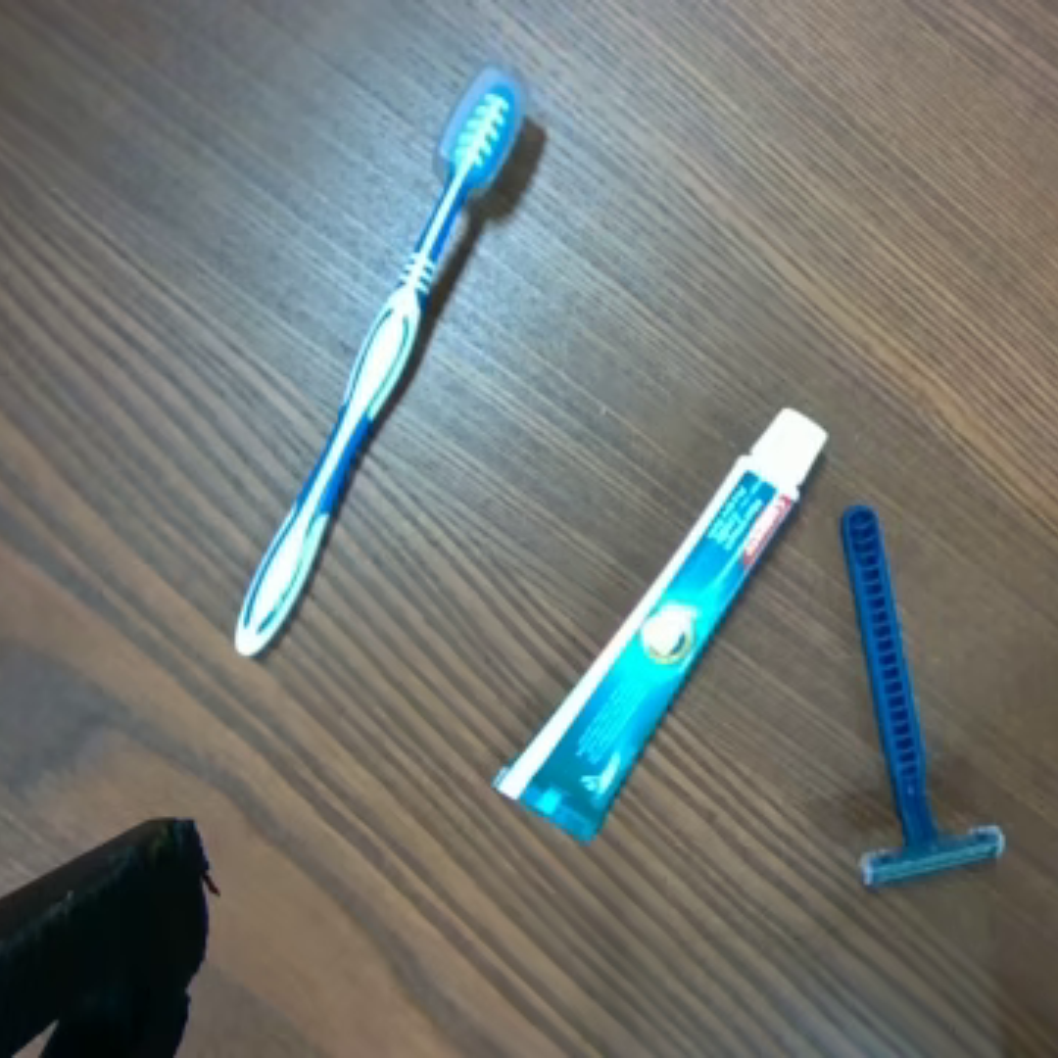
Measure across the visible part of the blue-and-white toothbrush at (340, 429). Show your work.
True span: about 18.8 cm
Edge pixels: (238, 648), (507, 77)
Span in pixels = sqrt((507 - 238)^2 + (648 - 77)^2) = 631 px
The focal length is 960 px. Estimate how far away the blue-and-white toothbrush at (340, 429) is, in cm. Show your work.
Distance from the camera = focal length * true span / span in pixels = 960 * 18.8 / 631 = 28.6 cm
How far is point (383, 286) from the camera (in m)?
0.292
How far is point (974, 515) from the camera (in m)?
0.301
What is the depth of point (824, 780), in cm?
29.9
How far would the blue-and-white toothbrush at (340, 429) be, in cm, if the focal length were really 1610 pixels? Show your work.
Distance from the camera = focal length * true span / span in pixels = 1610 * 18.8 / 631 = 48.0 cm
